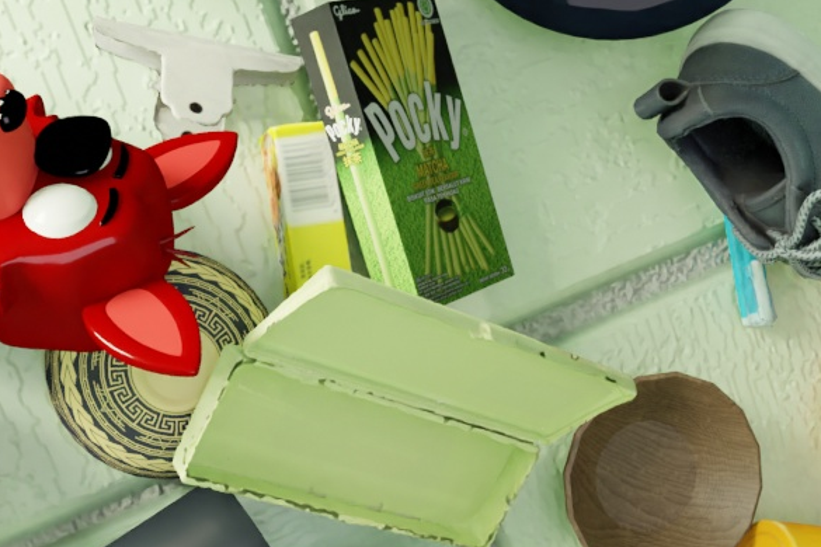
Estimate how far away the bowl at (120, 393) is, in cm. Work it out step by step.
Edges: (203, 255), (92, 456)
Actual span ≈ 10.8 cm
Apparent span = √((203 - 92)² + (456 - 255)²) = 230 px
Focal length ≈ 1290 px
Distance from the camera = focal length · actual span / apparent span = 1290 · 10.8 / 230 = 60.6 cm
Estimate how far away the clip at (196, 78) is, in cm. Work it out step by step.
Edges: (89, 26), (301, 68)
Actual span ≈ 10.4 cm
Apparent span = √((301 - 89)² + (68 - 26)²) = 216 px
Distance from the camera = focal length · actual span / apparent span = 1290 · 10.4 / 216 = 62.1 cm
